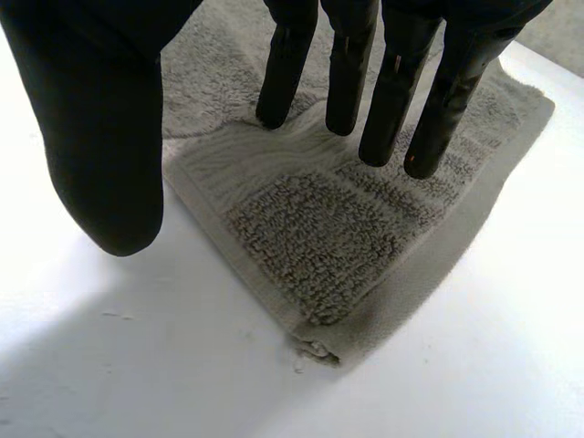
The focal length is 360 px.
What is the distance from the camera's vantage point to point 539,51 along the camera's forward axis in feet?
1.95
